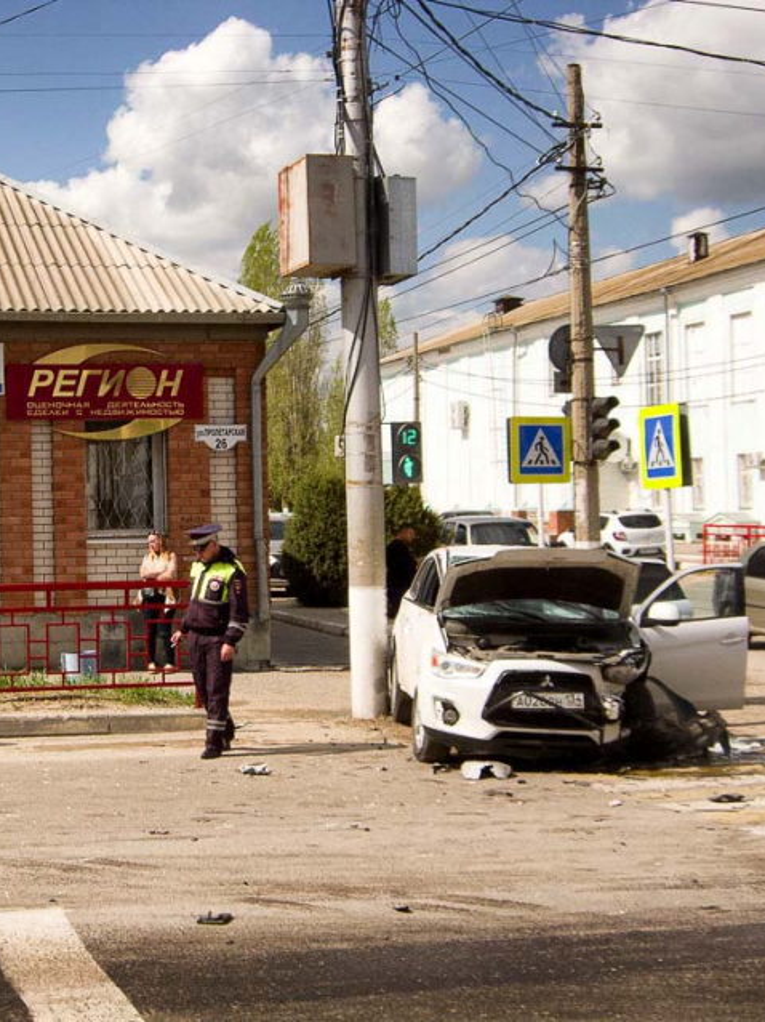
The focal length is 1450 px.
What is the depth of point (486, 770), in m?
10.258
